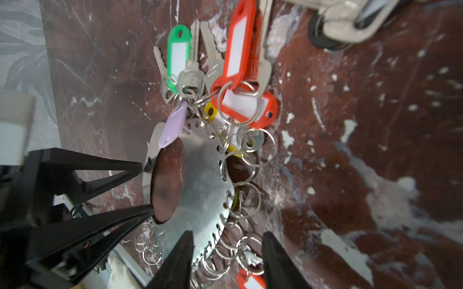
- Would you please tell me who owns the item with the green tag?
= I'm sorry, but I can't tell who owns it from the photo.
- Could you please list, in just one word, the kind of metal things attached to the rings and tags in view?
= Keys
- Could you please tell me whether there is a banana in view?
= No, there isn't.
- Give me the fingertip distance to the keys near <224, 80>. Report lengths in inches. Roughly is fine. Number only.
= 4
